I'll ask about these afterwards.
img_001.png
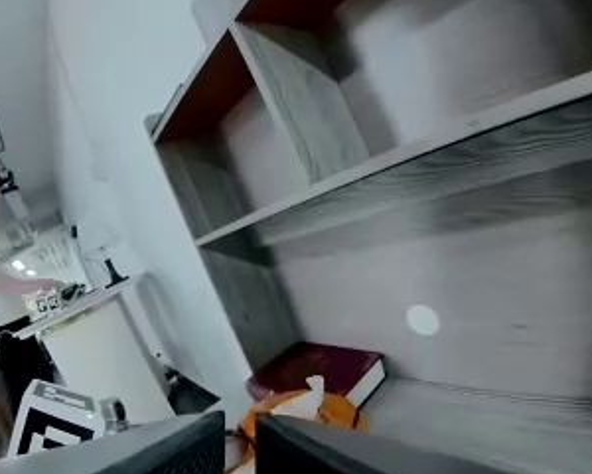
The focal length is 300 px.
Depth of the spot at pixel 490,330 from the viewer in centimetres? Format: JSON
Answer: {"estimate_cm": 34.9}
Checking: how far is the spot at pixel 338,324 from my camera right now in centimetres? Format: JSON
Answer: {"estimate_cm": 54.1}
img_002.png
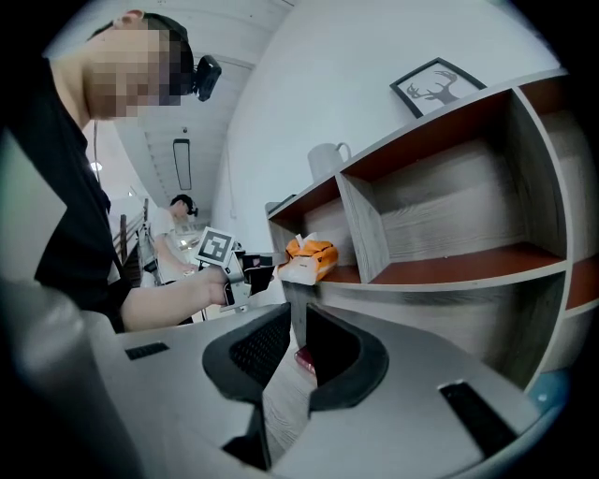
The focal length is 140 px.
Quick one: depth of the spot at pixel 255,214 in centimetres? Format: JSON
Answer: {"estimate_cm": 92.8}
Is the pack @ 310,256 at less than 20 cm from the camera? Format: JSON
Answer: {"estimate": false}
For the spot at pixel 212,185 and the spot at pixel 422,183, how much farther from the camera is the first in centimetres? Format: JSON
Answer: {"estimate_cm": 252.2}
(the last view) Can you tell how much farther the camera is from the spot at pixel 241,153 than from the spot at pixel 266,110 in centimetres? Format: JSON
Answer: {"estimate_cm": 40.8}
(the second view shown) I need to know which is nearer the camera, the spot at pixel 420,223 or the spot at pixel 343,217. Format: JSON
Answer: {"estimate": "spot at pixel 420,223"}
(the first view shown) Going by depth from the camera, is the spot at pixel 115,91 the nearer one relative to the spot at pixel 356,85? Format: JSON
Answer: {"estimate": false}
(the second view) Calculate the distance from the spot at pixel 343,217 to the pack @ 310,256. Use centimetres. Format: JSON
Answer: {"estimate_cm": 18.3}
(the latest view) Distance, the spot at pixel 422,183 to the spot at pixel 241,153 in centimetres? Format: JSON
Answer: {"estimate_cm": 130.5}
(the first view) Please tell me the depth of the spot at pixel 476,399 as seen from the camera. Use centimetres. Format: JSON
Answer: {"estimate_cm": 35.7}
